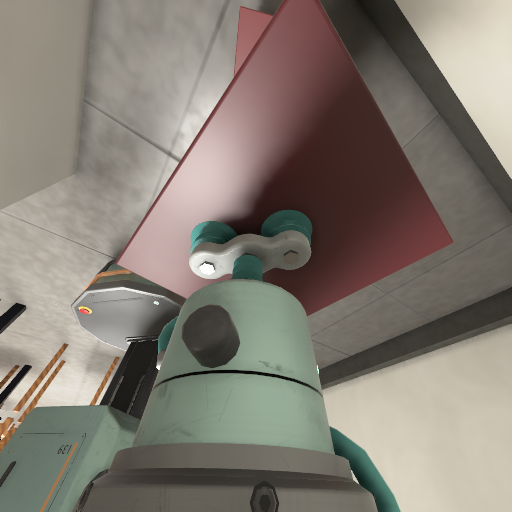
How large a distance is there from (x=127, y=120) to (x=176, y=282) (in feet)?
2.27

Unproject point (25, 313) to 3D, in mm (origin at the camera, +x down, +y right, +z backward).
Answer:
(367, -1471, -1293)

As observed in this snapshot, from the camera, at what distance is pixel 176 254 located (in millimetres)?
145

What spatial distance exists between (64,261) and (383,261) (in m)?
1.33

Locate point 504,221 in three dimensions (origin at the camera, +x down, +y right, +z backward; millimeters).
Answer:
(-135, 971, -792)

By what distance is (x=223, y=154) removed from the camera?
0.10m

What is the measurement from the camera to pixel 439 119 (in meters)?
0.59

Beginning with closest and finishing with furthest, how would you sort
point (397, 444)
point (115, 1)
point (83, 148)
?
point (115, 1) < point (83, 148) < point (397, 444)

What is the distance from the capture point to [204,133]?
96 millimetres

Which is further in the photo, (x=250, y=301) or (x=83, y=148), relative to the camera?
(x=83, y=148)

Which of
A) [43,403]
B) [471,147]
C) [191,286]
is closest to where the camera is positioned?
[191,286]

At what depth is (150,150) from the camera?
2.156ft

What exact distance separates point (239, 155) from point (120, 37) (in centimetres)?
70.1

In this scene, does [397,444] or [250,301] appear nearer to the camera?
[250,301]

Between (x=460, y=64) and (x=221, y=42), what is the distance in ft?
1.67

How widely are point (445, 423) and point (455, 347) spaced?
0.40 m

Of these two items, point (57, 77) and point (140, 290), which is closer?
point (57, 77)

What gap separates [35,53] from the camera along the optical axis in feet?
1.32

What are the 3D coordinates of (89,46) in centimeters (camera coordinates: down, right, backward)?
(-52.3, -41.6, -50.6)

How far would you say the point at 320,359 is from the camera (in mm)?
1622

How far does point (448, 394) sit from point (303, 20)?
1677 millimetres

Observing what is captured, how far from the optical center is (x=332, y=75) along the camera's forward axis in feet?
0.27

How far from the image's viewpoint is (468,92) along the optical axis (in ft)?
1.39
